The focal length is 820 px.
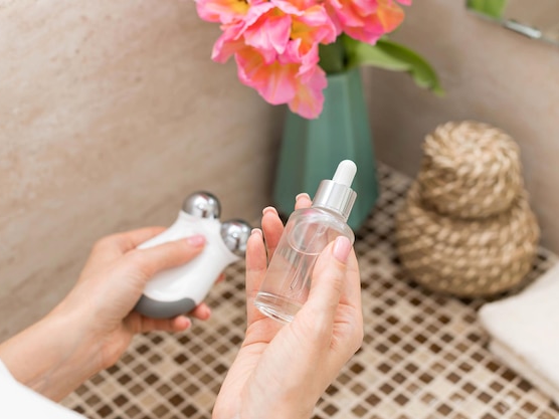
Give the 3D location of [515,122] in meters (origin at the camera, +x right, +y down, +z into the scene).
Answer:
(0.34, -0.13, 1.18)

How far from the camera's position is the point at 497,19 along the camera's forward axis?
44.5 inches

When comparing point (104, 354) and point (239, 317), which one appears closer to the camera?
point (104, 354)

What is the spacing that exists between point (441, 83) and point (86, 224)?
57 cm

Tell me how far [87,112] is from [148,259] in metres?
0.22

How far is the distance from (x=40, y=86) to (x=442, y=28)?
0.59 m

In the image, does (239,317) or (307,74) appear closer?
(307,74)

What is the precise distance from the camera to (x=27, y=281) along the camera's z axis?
1068 millimetres

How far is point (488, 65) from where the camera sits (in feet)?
3.86

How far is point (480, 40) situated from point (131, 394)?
2.26ft

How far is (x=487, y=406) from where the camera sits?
1.03 metres

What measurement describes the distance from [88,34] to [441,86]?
0.56 m

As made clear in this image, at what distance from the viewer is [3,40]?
893 millimetres

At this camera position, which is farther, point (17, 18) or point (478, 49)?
point (478, 49)

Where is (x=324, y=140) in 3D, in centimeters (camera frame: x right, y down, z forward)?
(6, -10, 114)

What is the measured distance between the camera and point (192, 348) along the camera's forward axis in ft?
3.72

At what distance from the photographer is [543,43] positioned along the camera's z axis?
3.59ft

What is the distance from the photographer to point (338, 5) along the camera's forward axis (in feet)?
2.93

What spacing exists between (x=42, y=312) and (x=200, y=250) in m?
0.29

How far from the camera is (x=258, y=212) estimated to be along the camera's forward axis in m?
1.34

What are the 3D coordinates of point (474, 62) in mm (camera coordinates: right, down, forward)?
(284, -215, 1193)
